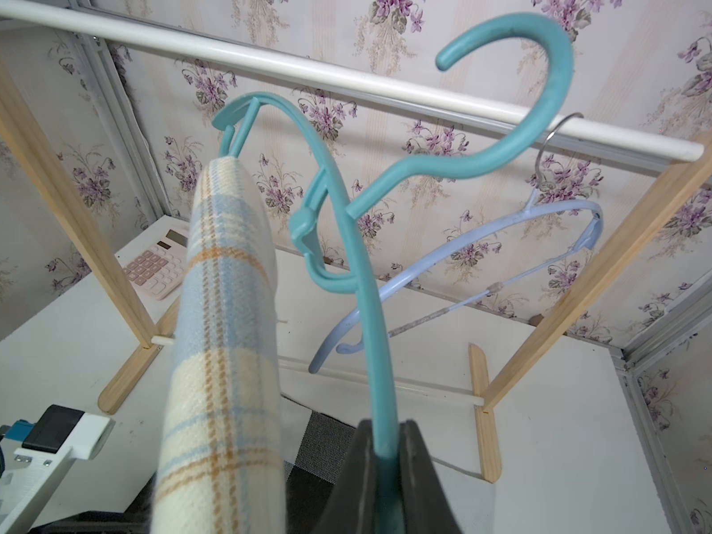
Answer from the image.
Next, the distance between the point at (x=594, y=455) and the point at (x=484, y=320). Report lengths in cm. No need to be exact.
28 centimetres

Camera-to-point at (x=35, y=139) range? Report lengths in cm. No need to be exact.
32 centimetres

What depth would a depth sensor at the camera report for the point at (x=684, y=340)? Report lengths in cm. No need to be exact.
55 centimetres

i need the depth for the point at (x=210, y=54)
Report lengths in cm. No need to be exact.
24 centimetres

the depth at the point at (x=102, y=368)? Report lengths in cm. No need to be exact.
53 centimetres

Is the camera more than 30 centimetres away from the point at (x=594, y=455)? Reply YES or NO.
YES

